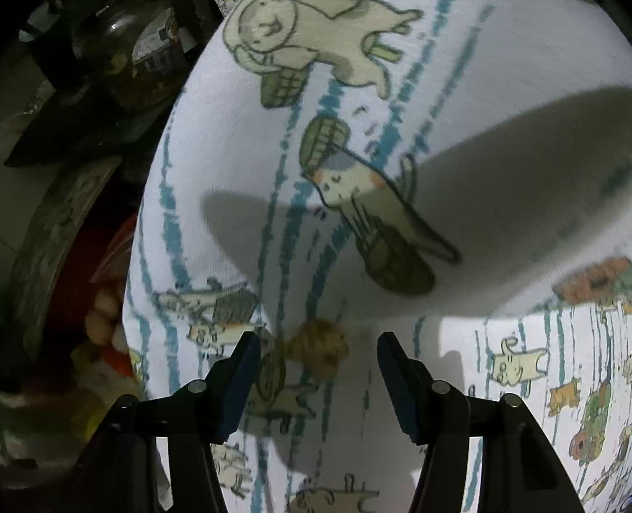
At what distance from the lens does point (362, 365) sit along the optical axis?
129 millimetres

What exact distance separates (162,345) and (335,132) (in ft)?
0.44

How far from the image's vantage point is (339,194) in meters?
0.07

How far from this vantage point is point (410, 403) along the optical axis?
69 mm

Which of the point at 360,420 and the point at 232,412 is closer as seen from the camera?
the point at 232,412

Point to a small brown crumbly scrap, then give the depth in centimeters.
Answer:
[322, 344], 12.8 centimeters

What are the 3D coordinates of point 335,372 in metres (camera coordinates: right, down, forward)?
(0.011, 0.062, 0.129)

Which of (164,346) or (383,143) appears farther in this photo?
(164,346)

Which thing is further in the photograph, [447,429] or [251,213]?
[251,213]

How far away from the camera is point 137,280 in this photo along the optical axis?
0.09 meters

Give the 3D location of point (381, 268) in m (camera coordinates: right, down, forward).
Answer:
(0.018, 0.003, 0.068)

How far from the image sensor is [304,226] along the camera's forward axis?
89 millimetres

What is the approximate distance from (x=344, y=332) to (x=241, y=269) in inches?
2.69

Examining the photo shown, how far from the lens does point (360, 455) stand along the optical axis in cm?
10.7

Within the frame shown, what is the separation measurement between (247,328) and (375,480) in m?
0.11

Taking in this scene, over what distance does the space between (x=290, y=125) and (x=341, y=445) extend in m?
0.15

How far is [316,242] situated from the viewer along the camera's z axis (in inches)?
3.57

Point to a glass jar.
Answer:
[125, 43]

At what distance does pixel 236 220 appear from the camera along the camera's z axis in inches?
3.08
